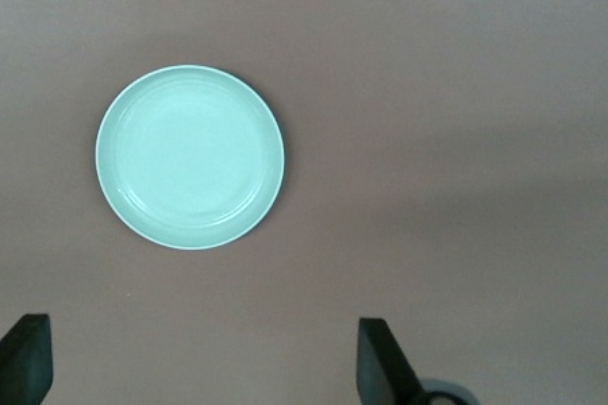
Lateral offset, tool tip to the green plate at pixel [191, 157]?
4.3 cm left.
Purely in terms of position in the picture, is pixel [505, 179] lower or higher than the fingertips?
Higher.
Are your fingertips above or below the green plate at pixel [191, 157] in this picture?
Below.
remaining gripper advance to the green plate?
40.8 cm.
